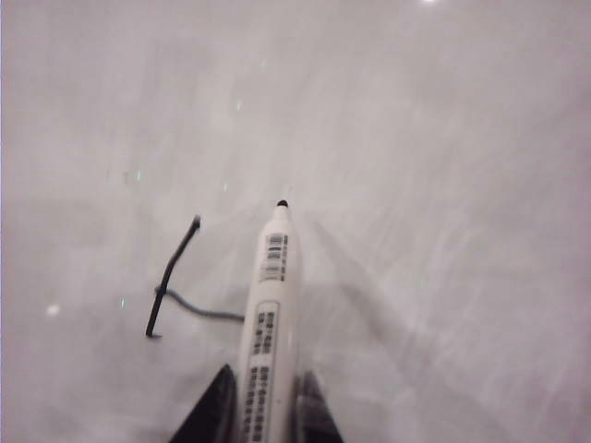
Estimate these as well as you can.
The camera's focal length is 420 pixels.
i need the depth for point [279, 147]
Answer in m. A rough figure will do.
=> Close to 0.19 m.
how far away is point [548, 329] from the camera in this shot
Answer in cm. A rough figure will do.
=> Its depth is about 18 cm.
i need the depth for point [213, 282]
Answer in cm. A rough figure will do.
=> Close to 21 cm.
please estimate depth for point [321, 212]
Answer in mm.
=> 191 mm or so.
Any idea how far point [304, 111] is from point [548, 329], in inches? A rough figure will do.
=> 6 in
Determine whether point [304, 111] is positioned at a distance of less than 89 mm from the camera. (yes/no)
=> no
